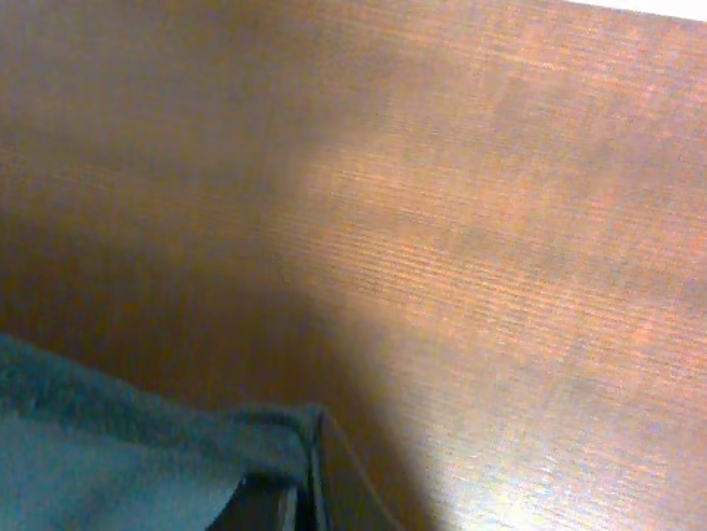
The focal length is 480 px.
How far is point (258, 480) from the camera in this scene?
0.065m

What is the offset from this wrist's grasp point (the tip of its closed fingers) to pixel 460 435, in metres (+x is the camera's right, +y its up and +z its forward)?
(0.052, -0.033, 0.102)

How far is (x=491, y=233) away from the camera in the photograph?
200 mm

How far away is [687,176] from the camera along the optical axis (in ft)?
0.644

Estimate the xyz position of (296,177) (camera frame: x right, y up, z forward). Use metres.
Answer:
(-0.025, 0.038, 0.207)

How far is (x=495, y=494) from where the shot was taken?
194 millimetres

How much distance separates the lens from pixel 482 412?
0.196 m

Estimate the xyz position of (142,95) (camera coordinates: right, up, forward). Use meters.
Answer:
(-0.100, 0.080, 0.215)

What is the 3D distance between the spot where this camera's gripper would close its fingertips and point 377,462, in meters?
0.115

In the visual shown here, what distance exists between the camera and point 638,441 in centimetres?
19.1

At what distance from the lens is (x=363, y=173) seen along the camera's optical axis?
0.674ft

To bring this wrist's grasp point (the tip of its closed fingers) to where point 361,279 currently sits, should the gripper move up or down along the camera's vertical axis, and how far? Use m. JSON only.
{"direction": "up", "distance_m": 0.029}

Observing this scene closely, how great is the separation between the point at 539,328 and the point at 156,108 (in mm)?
192

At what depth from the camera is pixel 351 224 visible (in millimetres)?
204

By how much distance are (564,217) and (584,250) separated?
1.5cm

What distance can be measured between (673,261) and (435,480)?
12.5 centimetres

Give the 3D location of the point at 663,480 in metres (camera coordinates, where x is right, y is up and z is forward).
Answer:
(0.115, -0.080, 0.190)

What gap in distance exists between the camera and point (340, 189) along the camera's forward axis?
20.6cm

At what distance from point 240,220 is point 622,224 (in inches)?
6.08

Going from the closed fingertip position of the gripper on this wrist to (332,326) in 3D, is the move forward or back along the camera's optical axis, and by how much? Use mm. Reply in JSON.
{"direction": "forward", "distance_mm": 108}

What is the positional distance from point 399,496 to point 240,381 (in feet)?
0.264
